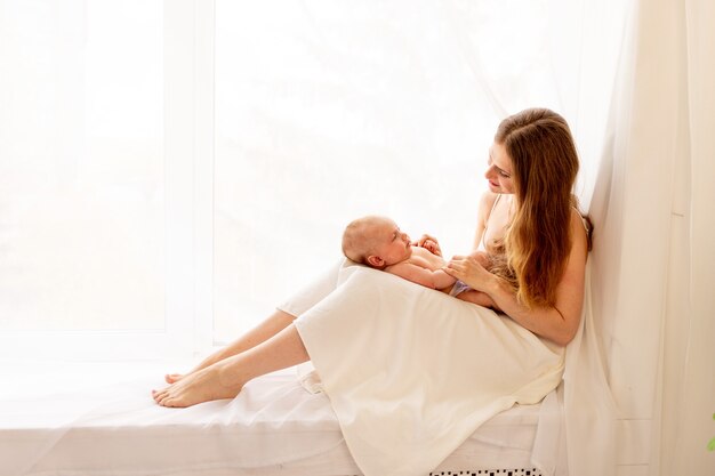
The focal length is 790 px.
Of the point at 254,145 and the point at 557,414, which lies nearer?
the point at 557,414

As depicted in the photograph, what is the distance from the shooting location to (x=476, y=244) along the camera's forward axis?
246 cm

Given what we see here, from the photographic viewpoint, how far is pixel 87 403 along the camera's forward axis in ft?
6.61

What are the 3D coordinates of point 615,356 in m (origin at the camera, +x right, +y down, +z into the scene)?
(0.66, 0.31, 2.04)

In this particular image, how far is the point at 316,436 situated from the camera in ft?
6.26

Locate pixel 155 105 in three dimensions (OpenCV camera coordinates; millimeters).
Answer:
(-661, -435, 2592)

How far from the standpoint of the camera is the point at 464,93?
262 cm

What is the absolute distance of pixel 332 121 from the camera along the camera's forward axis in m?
2.60

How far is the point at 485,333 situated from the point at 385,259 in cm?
34

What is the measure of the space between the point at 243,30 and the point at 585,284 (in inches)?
52.7

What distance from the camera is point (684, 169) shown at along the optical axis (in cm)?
198

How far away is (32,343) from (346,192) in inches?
46.1

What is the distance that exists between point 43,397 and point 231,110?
41.9 inches

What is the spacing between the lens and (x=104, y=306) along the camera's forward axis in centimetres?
268

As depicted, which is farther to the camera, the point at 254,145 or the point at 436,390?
the point at 254,145

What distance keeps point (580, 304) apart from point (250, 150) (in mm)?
1174

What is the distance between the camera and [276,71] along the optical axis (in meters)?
2.57

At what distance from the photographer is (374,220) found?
7.12 ft

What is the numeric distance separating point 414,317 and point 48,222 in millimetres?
1318

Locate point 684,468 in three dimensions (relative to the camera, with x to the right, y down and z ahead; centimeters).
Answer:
(83, 59, 201)

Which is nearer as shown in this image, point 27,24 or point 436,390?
point 436,390
